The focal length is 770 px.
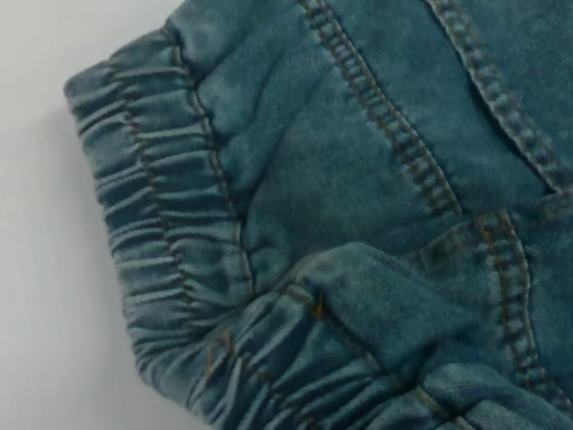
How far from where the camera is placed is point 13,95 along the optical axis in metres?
0.30

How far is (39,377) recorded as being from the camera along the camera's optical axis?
257 millimetres

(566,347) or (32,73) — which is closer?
(566,347)

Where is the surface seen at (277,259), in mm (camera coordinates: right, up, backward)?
(-3, -15, -253)

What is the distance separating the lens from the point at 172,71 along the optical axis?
282mm

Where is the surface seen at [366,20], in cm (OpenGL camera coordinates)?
(2.9, 7.1, -28.3)

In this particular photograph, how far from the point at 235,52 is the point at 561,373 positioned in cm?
15.7

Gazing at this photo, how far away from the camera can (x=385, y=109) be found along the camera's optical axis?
0.871ft

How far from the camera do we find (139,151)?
0.888 feet

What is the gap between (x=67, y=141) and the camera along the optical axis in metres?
0.29

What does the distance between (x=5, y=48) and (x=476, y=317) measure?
0.21 m

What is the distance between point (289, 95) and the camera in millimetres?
274

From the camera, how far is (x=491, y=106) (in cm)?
26.6

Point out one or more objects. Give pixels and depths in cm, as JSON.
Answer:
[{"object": "elastic", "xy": [172, 257], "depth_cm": 25.6}]

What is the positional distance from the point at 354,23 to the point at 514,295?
0.12 meters

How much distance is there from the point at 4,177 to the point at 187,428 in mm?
116

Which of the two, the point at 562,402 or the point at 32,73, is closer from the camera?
the point at 562,402
